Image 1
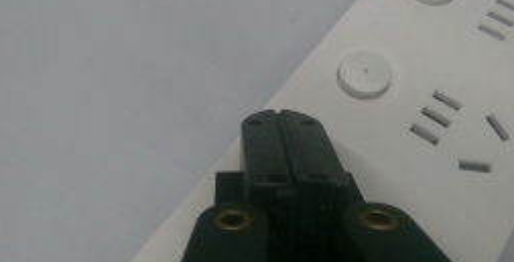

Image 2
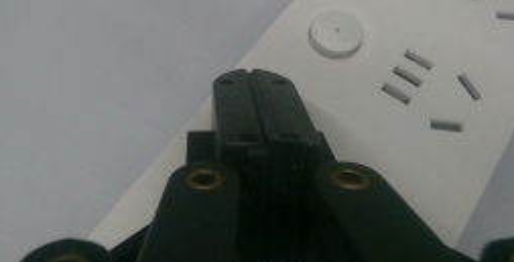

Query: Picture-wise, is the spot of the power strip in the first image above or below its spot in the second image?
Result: below
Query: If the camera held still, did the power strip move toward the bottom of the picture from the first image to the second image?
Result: no
